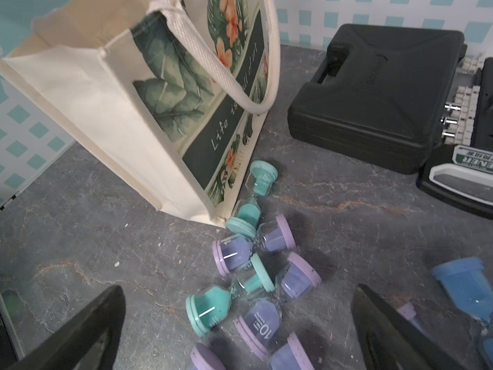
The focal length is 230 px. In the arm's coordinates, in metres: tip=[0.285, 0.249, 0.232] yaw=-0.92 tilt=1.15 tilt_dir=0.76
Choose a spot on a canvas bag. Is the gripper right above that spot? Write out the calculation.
Canvas bag: at (148, 89)
Going straight down, the gripper lands at: (283, 343)
Gap right in the image ~ -0.074 m
Gap up in the image ~ 0.146 m
Image right, in the arm's axes = (cos(yaw), sin(yaw)) = (cos(-0.92), sin(-0.92)) = (0.606, -0.796)
Image up, in the arm's axes = (-sin(yaw), cos(yaw)) = (0.796, 0.606)
Move = gap right * image right + gap up * image up = -0.074 * (0.606, -0.796) + 0.146 * (0.796, 0.606) = (0.071, 0.147) m
New position = tip + move = (0.285, 0.249) + (0.071, 0.147) = (0.356, 0.396) m
Length of the move = sqrt(0.071**2 + 0.147**2) = 0.163 m
Lined up (within 0.02 m)? 0.163 >= 0.02, so no
